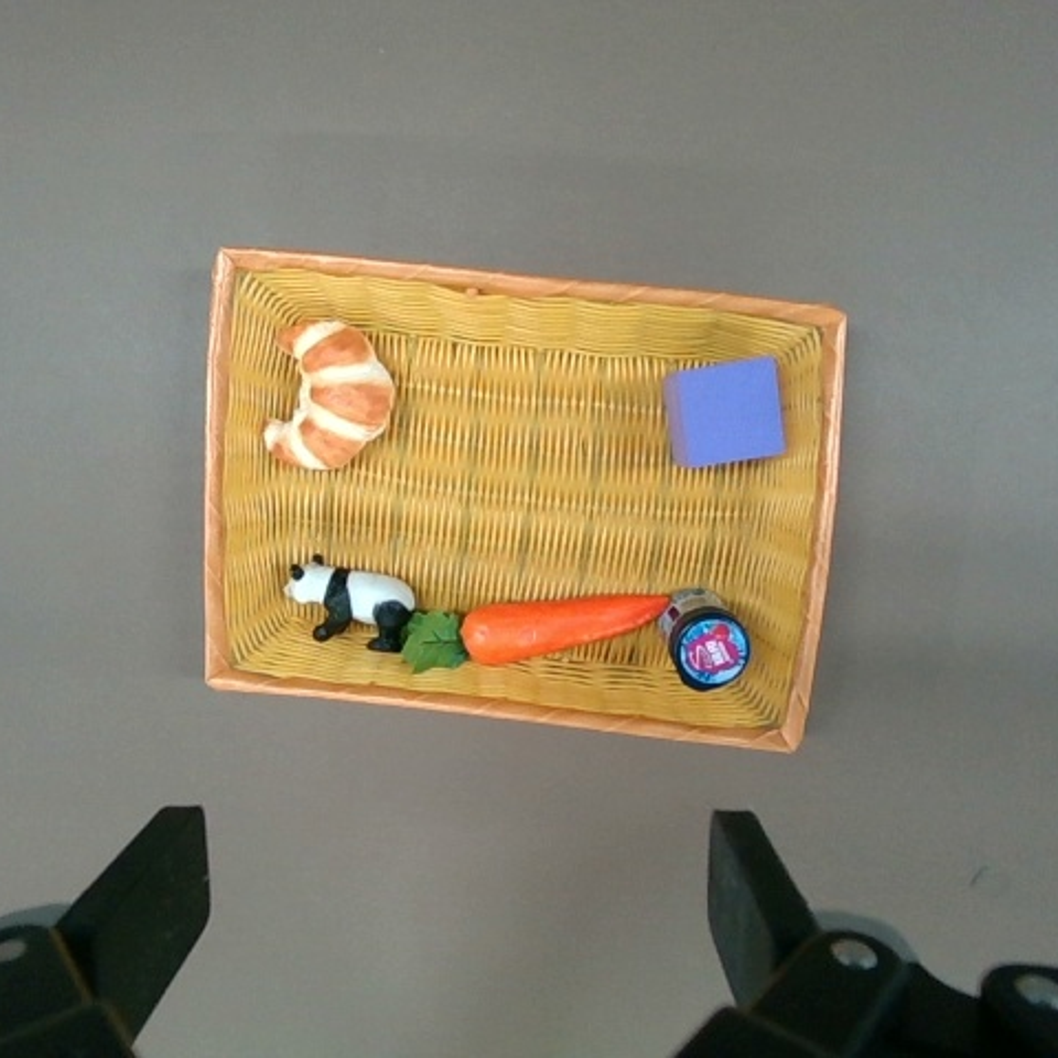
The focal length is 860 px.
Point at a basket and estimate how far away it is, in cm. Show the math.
Pixel: (521, 479)
Opposite edges: (206, 469), (829, 529)
Span in pixels = √((829 - 206)² + (529 - 469)²) = 626 px
True span ≈ 39.9 cm
Distance = focal length · true span / span in pixels = 860 · 39.9 / 626 = 54.8 cm
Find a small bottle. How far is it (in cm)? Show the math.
Pixel: (708, 644)
Opposite edges: (671, 653), (736, 621)
Span in pixels = √((736 - 671)² + (653 - 621)²) = 72 px
True span ≈ 4.4 cm
Distance = focal length · true span / span in pixels = 860 · 4.4 / 72 = 52.6 cm
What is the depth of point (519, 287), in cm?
53.1
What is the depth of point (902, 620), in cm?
60.4
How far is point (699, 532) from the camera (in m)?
0.599
